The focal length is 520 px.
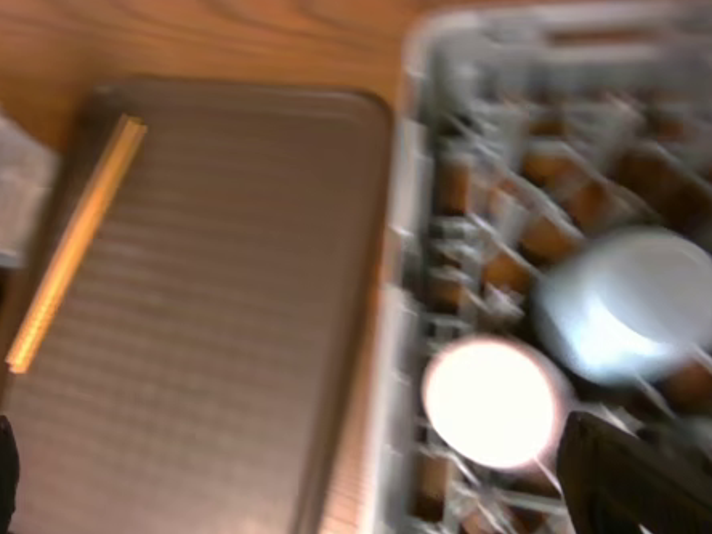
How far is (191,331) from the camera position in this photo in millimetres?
396

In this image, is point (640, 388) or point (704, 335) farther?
point (640, 388)

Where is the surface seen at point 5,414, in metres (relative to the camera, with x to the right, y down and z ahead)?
(-0.297, 0.126, 0.407)

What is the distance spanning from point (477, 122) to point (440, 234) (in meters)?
0.084

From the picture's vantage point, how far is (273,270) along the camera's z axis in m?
0.396

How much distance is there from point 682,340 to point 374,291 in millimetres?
187

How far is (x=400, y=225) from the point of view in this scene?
0.930 ft

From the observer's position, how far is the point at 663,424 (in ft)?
1.047

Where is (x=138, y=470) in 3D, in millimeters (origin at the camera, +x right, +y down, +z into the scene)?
(-165, 155, 377)

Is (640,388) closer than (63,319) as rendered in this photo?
Yes

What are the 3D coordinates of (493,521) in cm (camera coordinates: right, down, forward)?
(8.2, 15.5, 32.6)

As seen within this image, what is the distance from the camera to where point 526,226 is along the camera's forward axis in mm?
367

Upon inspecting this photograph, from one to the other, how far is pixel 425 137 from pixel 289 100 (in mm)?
153

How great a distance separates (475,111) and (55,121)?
387 mm

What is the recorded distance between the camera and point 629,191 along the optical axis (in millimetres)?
353

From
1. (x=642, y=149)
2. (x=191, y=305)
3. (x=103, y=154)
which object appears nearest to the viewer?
(x=642, y=149)

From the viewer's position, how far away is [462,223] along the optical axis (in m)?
0.367

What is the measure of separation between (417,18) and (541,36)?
0.468ft

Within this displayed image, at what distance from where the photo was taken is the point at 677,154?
34.6cm

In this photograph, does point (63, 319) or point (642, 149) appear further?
point (63, 319)

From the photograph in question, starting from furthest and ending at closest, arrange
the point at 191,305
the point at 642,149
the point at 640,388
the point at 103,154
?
1. the point at 103,154
2. the point at 191,305
3. the point at 642,149
4. the point at 640,388

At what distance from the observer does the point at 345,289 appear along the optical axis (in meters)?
0.382

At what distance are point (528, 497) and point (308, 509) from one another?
13.9 centimetres
